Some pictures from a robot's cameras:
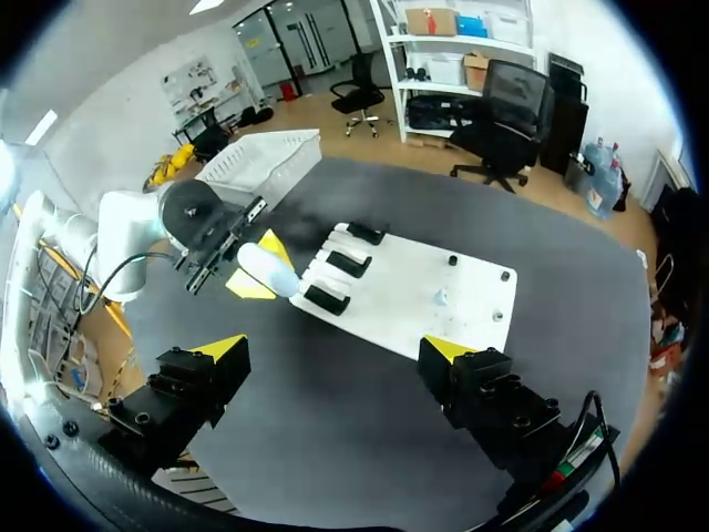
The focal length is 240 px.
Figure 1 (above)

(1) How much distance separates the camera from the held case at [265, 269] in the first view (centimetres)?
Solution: 17.1 cm.
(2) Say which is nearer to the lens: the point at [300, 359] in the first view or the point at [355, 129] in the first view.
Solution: The point at [300, 359] in the first view.
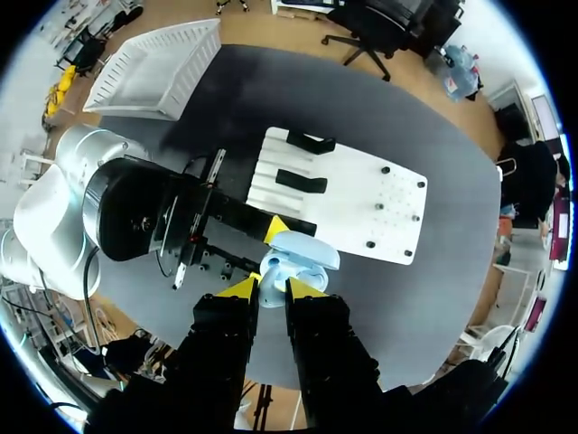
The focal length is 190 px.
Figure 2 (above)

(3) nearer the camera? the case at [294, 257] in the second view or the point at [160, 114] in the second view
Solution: The case at [294, 257] in the second view.
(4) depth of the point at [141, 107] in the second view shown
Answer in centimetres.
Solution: 22.8 cm.
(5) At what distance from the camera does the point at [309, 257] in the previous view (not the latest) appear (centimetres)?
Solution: 38.1 cm.
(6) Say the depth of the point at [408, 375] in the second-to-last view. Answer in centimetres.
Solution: 23.8 cm.
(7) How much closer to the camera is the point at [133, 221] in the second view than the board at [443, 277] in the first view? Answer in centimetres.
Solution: 19.7 cm.
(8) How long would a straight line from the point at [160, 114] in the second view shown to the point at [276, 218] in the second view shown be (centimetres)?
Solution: 29.6 cm.
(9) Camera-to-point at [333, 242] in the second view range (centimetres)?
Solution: 27.5 cm.
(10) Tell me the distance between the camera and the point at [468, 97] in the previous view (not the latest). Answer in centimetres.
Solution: 130.2 cm.
